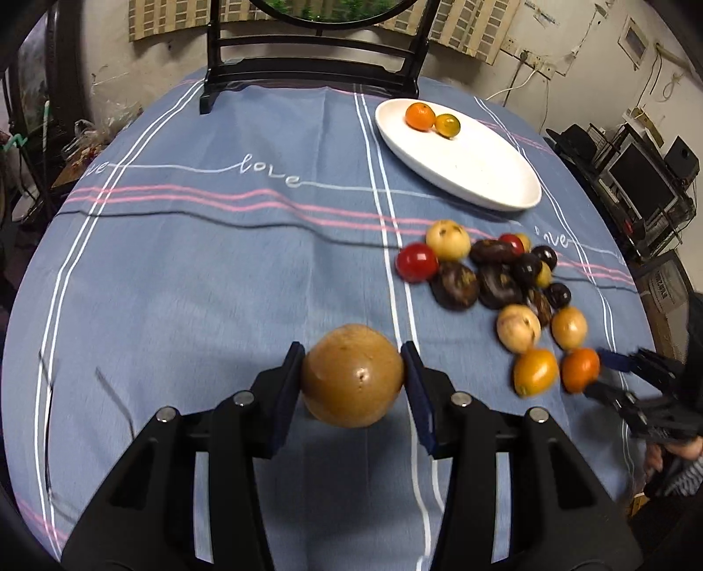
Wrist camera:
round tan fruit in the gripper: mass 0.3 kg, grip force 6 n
What's the as-the-crow-flies distance from the round tan-brown fruit at <353, 376> to the small orange at <420, 115>? A rough figure will do.

37 cm.

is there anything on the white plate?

yes, two small fruits

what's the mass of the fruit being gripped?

the fruit's mass is given as 0.3 kg.

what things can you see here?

a blue tablecloth, a white plate, a bunch of small round fruits, black gripper fingers, a dark chair and a screen in the background.

Please report the distance between the lens and the yellow-green fruit at <447, 125>. A rough figure will do.

34 cm.

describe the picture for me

a black gripper holds a round tan fruit over a table with a blue cloth, with a pile of mixed small fruits and a white plate further back.

